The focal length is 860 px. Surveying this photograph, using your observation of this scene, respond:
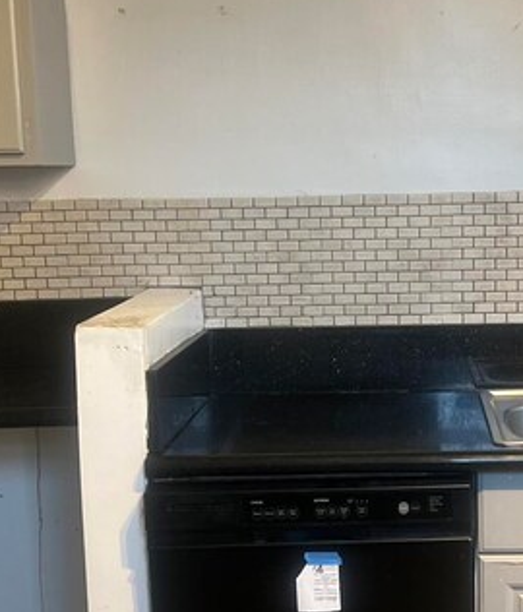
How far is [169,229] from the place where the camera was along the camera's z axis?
224cm

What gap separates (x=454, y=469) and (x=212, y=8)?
1264 millimetres

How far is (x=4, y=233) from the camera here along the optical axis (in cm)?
230

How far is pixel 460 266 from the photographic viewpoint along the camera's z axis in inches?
84.7

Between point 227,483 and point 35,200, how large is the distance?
0.98 m

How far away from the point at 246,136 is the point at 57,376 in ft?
2.46

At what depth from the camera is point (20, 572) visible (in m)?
2.39

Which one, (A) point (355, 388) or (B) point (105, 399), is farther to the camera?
(A) point (355, 388)

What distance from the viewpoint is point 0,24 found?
1948 millimetres

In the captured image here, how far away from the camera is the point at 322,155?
2166mm

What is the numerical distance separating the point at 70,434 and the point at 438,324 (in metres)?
0.98

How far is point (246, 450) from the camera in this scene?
1.74 m

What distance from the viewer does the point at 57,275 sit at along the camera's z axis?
90.4 inches

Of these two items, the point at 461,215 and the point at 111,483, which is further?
the point at 461,215

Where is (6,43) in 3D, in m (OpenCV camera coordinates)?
(-0.54, -0.57, 1.95)

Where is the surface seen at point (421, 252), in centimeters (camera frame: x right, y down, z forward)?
(41, -14, 216)

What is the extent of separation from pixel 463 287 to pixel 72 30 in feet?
3.82

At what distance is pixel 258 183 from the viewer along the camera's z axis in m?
2.20

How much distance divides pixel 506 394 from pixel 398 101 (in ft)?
2.54

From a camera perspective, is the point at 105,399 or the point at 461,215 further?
the point at 461,215

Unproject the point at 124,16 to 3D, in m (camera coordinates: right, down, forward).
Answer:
(-0.33, -0.72, 2.17)
